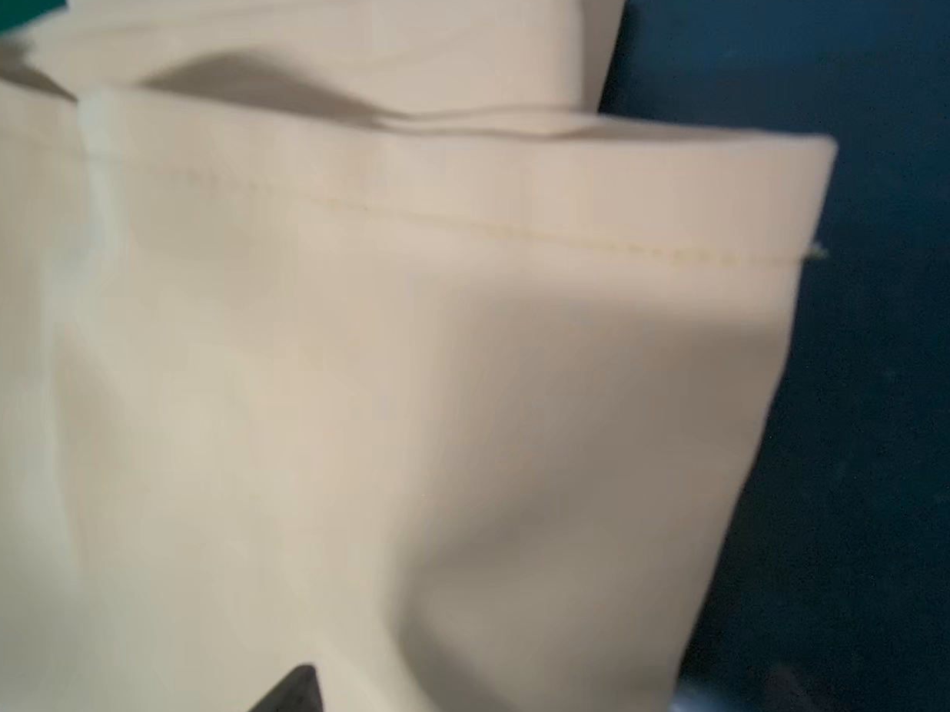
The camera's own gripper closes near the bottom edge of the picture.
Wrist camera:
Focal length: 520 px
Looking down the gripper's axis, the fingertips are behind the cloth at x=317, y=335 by 0.042m.
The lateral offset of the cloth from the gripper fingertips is 0.045m left.
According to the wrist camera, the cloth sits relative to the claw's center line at 0.050m up.
